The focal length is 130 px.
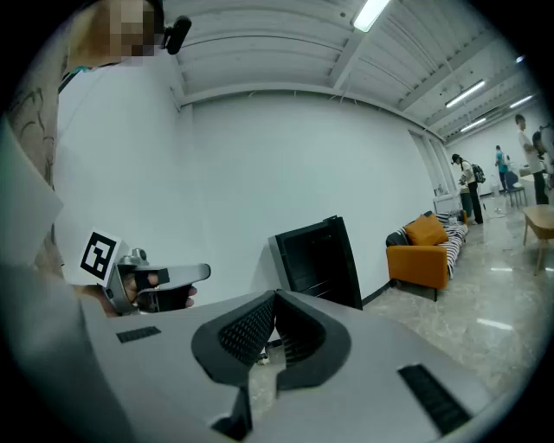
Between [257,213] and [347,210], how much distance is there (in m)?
0.874

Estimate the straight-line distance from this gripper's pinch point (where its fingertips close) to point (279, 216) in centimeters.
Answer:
98.7

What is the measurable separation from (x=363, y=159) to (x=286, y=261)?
1547mm

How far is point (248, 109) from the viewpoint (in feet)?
3.792

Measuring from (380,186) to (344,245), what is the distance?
122.3 centimetres

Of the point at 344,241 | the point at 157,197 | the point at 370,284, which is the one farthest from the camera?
the point at 370,284

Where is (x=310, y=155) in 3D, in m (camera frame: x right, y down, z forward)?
(0.329, -0.685, 1.199)

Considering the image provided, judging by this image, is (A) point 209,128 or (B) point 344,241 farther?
(A) point 209,128

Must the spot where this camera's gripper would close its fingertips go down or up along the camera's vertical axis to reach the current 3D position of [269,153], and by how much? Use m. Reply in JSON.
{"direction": "up", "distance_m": 0.709}

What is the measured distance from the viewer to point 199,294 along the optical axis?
913mm

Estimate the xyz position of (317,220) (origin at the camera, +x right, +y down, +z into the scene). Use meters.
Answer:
(0.357, -0.030, 1.141)

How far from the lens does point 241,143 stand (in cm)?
110.2

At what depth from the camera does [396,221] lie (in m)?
1.316

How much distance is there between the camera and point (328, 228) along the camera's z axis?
2.512 ft

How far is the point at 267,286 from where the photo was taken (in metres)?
1.014

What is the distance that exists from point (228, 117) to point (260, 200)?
3.315 feet

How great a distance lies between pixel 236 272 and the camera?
3.238 feet

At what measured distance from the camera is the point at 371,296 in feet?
3.858

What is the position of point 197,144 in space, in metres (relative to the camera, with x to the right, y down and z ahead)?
(-0.770, -0.770, 1.031)

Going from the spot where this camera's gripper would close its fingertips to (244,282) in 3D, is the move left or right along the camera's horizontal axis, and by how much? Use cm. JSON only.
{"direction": "left", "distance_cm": 26.1}

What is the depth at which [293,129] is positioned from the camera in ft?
3.951

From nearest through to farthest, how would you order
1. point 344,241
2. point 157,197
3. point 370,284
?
point 344,241, point 157,197, point 370,284

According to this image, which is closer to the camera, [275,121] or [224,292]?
[224,292]

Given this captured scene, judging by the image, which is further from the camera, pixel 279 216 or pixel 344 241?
pixel 279 216

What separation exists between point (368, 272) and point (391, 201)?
95.8cm

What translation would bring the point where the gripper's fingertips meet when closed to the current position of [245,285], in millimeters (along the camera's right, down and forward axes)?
(-254, 448, 881)

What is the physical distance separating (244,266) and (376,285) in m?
1.443
